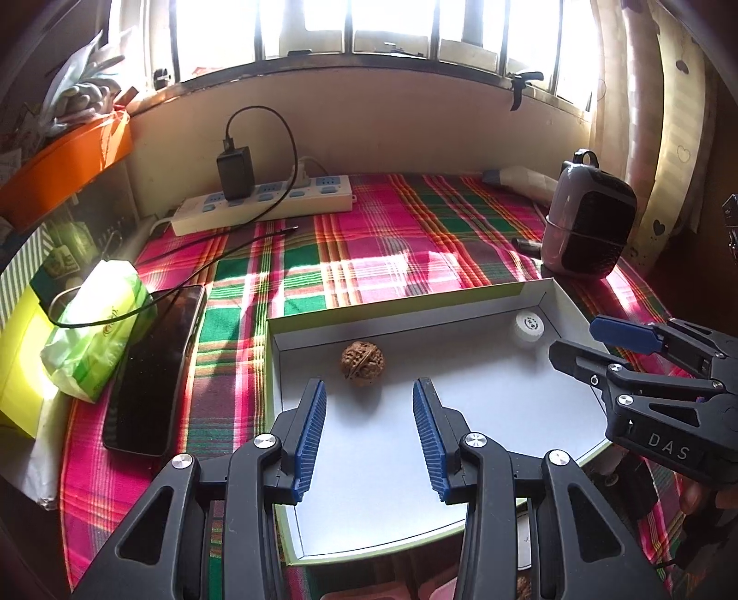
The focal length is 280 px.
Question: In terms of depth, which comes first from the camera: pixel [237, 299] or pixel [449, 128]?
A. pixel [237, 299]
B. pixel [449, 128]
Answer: A

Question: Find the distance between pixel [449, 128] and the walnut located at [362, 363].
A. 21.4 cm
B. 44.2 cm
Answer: B

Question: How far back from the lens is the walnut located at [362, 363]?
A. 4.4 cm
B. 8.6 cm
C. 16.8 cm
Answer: C

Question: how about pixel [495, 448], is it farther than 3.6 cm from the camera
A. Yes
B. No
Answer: A

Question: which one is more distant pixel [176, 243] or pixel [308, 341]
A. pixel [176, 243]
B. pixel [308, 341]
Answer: A

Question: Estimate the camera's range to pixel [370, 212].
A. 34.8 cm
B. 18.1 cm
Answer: A

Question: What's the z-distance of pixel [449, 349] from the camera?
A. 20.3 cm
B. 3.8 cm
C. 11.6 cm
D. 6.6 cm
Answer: A

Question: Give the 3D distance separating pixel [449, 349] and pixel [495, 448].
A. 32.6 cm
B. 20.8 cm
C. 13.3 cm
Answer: C

